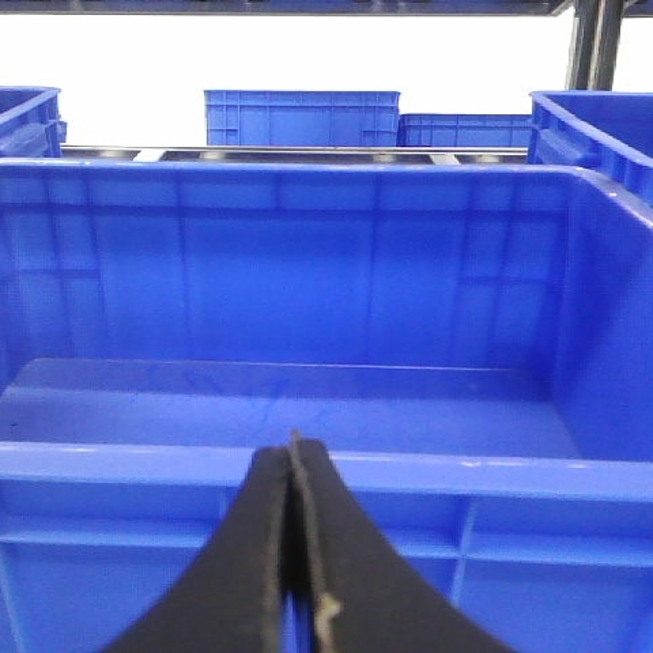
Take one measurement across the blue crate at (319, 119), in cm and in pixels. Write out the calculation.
Physical size ≈ 42.3 cm
Opposite edges: (207, 117), (397, 119)
Size in pixels = √((397 - 207)² + (119 - 117)²) = 190 px
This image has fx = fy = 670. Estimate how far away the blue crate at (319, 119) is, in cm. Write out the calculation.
Distance = focal length · physical size / size in pixels = 670 · 42.3 / 190 = 149.2 cm
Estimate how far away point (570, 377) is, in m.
0.457
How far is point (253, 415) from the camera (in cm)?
47.5
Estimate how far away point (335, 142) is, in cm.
150.6
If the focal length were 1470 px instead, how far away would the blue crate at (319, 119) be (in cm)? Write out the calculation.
Distance = focal length · physical size / size in pixels = 1470 · 42.3 / 190 = 327.3 cm
